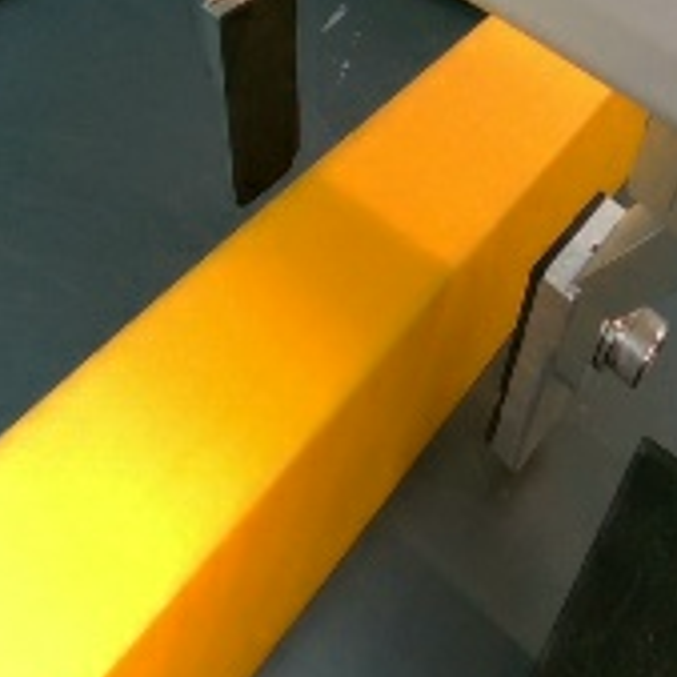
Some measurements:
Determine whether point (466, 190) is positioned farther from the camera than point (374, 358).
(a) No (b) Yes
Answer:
(b)
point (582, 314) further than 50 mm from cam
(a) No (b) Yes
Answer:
(b)
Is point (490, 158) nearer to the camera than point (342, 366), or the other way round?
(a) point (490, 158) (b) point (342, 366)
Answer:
(b)
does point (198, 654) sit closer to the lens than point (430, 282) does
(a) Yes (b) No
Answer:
(a)
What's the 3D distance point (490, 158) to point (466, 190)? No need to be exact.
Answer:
11 mm
